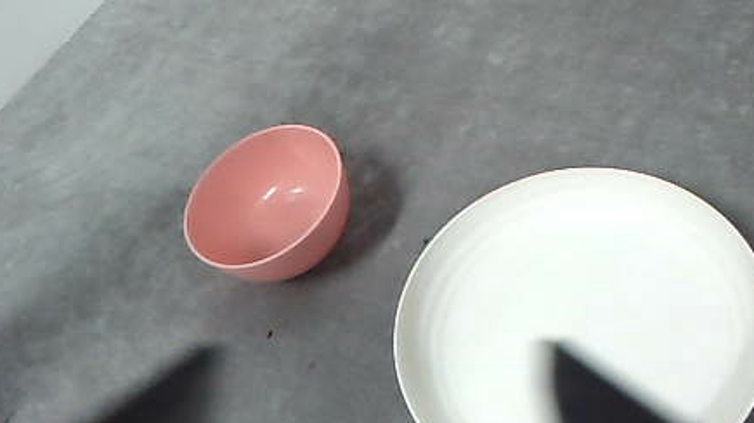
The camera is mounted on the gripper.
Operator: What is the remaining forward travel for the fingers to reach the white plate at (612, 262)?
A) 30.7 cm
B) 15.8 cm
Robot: A
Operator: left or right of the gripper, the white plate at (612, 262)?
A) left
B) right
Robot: B
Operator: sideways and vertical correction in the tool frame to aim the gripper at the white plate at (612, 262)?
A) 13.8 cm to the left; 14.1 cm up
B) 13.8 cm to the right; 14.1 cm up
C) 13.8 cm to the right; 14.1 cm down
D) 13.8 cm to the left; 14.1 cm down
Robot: C
